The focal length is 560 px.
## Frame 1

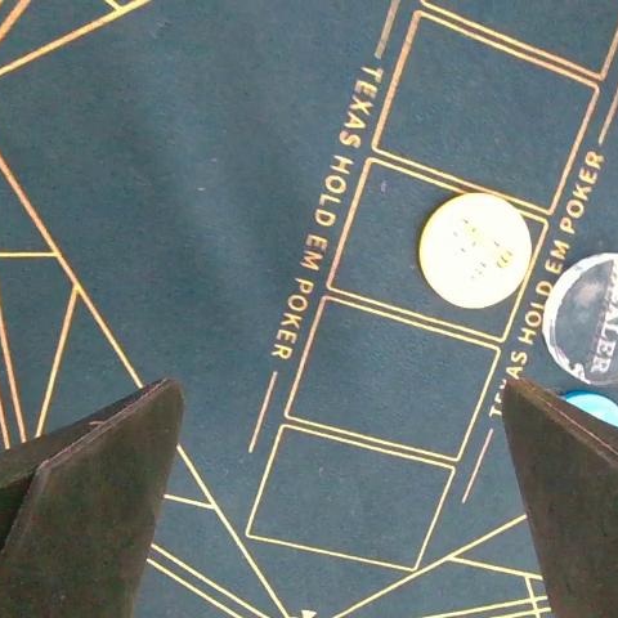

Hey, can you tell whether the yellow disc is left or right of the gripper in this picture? right
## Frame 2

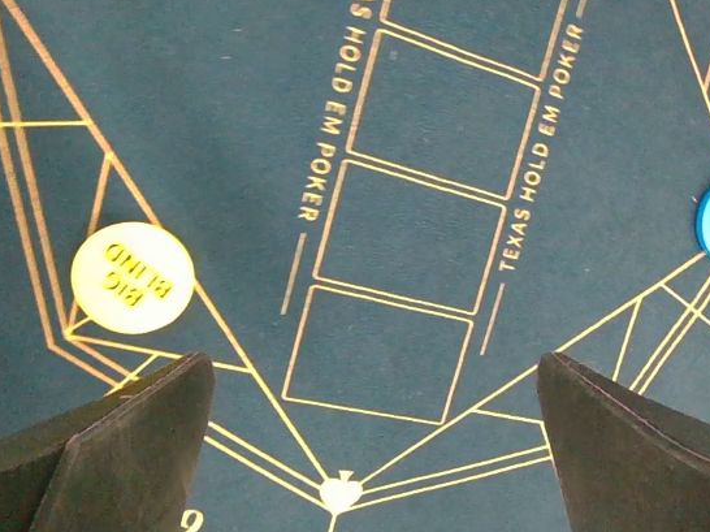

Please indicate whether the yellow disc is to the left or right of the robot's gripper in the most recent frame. left
